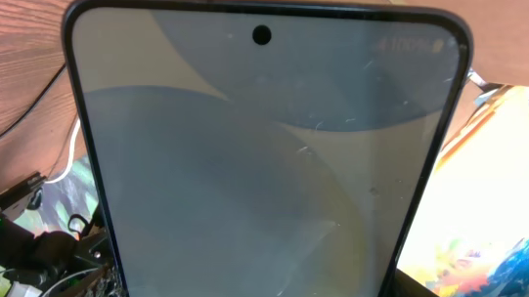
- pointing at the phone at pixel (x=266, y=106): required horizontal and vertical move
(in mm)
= right: 3 and up: 55
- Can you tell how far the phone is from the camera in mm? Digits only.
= 66
